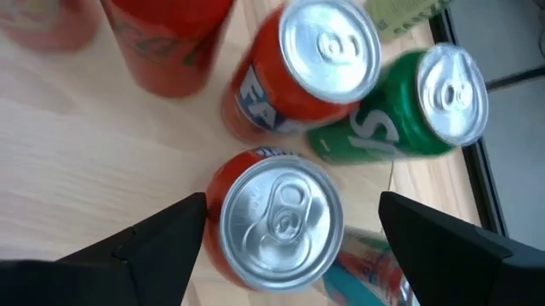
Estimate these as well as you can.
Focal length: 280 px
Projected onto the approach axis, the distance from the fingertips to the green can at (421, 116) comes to 5 centimetres.
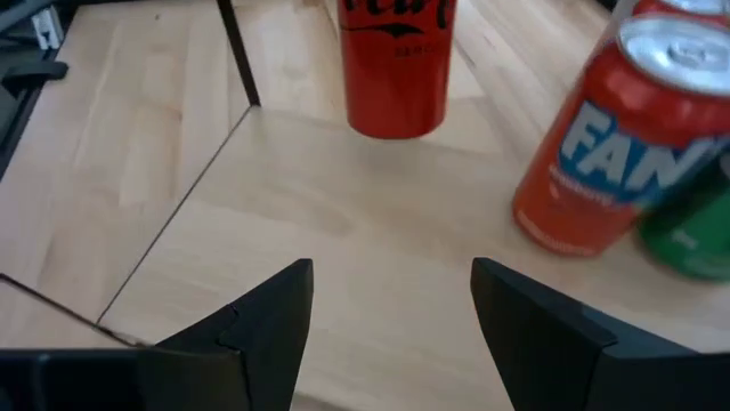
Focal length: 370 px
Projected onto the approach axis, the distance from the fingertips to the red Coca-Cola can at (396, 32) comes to 11 centimetres.
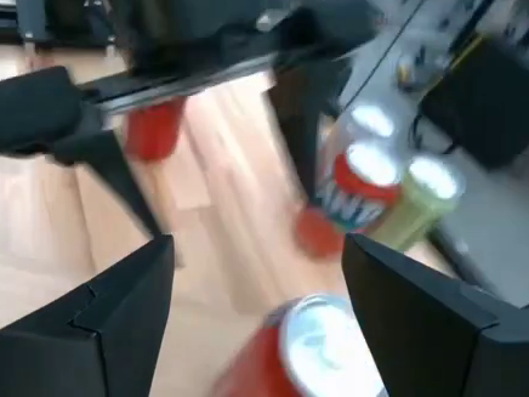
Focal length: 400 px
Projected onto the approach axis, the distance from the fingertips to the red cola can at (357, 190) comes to 23 centimetres.
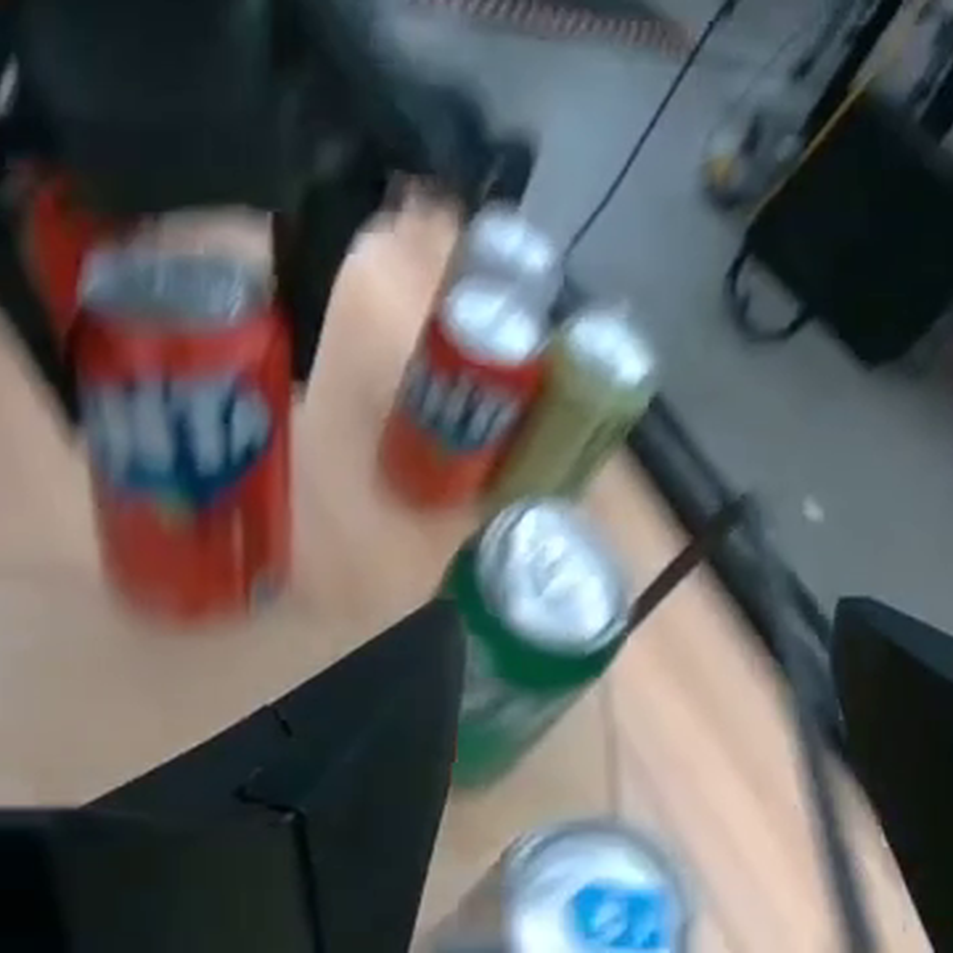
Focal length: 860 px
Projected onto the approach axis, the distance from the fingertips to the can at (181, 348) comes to 15 centimetres.
